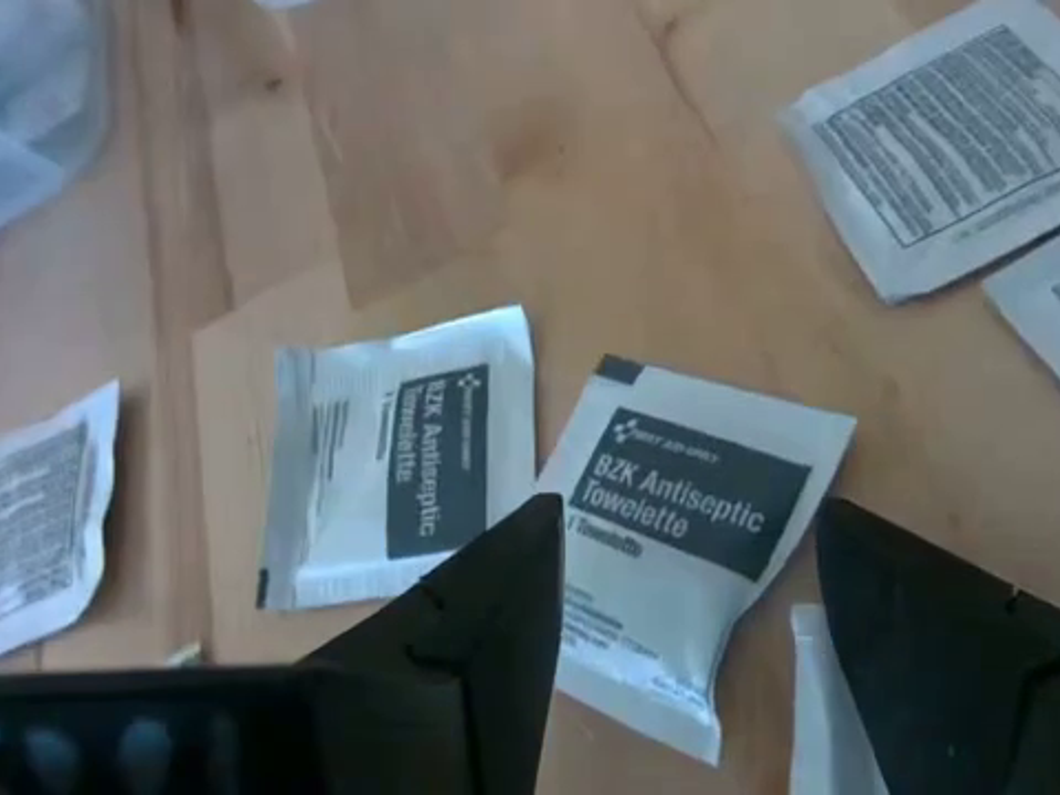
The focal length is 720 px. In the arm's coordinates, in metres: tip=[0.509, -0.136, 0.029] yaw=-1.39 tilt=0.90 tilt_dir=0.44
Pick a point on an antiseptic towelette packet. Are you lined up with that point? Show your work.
Antiseptic towelette packet: at (681, 533)
Going straight down, the gripper lands at: (707, 538)
Offset right in the picture ~ -0.004 m
Offset up in the picture ~ 0.001 m
Picture right, in the arm's axes = (cos(yaw), sin(yaw)) = (cos(-1.39), sin(-1.39)) = (0.180, -0.984)
Picture up, in the arm's axes = (-sin(yaw), cos(yaw)) = (0.984, 0.180)
Move = offset right * picture right + offset up * picture up = -0.004 * (0.180, -0.984) + 0.001 * (0.984, 0.180) = (0.000, 0.004) m
Goal = tip + move = (0.509, -0.136) + (0.000, 0.004) = (0.509, -0.132) m
Distance to move = sqrt(0.000**2 + 0.004**2) = 0.004 m
Lined up (within 0.02 m)? 0.004 < 0.02, so yes
